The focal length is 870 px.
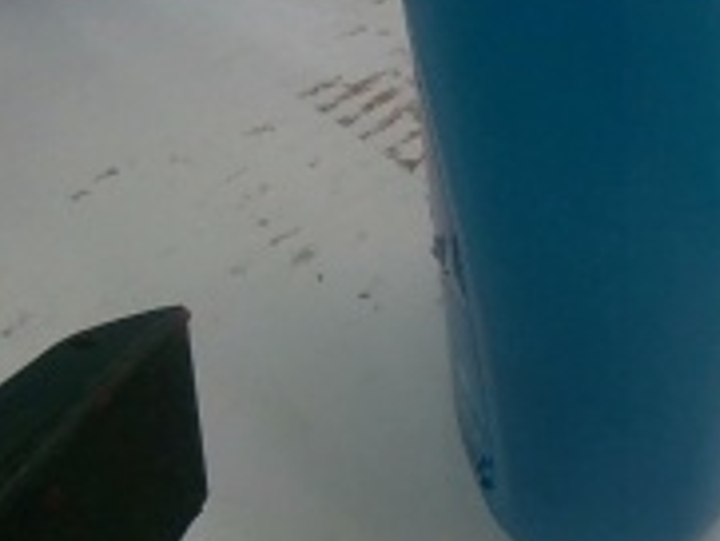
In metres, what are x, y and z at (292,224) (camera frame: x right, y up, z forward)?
(-0.019, 0.013, 0.266)

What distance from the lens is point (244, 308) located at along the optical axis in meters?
0.24

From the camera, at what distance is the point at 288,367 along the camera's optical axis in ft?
0.74

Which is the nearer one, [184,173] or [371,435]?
[371,435]

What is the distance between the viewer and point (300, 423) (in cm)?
21.3

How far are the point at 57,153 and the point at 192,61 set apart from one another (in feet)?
0.20

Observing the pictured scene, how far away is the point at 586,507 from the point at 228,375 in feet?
0.36

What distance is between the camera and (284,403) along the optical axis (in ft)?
0.72

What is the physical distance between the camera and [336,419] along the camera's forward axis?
21.2 cm

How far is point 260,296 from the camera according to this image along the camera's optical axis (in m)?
0.25

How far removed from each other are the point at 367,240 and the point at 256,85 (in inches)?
3.98

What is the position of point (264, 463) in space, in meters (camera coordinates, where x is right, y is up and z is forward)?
(-0.021, -0.045, 0.207)

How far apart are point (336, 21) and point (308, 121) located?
6.7 cm

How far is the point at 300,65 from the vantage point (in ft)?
1.08

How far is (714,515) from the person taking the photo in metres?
0.15

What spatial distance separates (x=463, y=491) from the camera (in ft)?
0.62

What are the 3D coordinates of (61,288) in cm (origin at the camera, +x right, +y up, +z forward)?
(-8.3, -0.5, 26.6)

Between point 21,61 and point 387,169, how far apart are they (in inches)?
7.09
